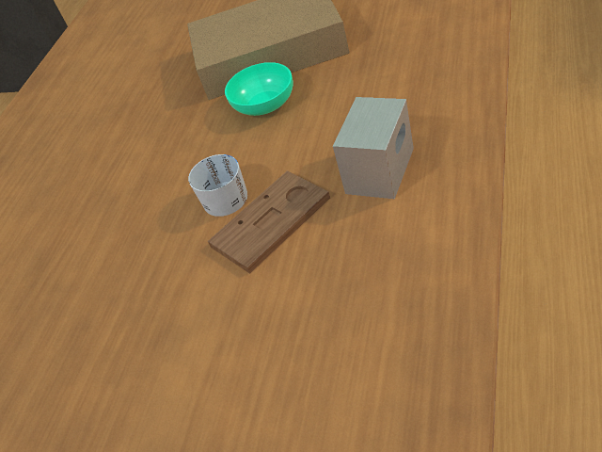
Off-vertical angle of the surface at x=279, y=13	90°
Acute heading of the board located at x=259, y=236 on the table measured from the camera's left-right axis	46°
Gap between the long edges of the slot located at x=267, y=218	0.6 inches
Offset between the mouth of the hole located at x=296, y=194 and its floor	0.2 inches
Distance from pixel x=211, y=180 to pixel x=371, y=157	7.9 inches
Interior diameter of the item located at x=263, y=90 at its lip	3.3 inches
